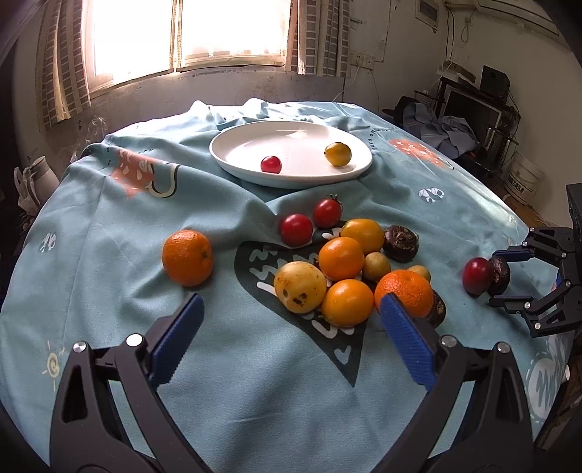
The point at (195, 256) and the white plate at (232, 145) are 0.261 m apart.
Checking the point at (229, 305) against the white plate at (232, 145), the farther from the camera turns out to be the white plate at (232, 145).
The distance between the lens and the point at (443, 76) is 0.942 m.
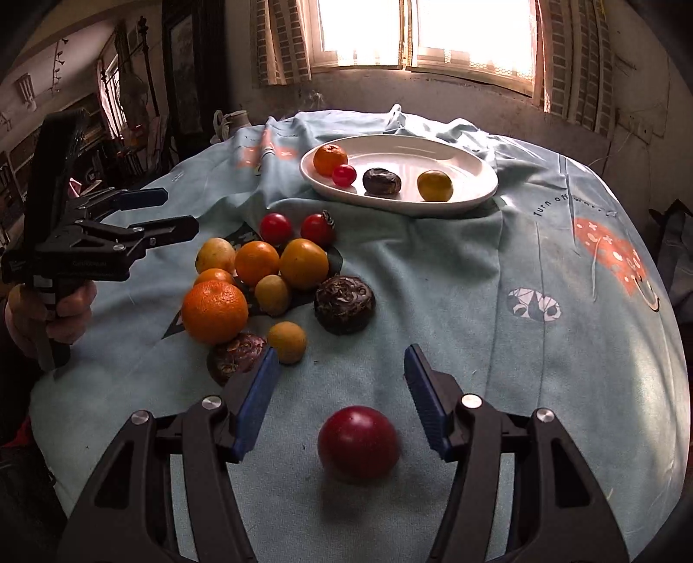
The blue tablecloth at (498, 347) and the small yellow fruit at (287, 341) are 0.139 m apart.
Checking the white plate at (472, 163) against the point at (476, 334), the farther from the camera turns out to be the white plate at (472, 163).
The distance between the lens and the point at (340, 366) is 0.162 m.
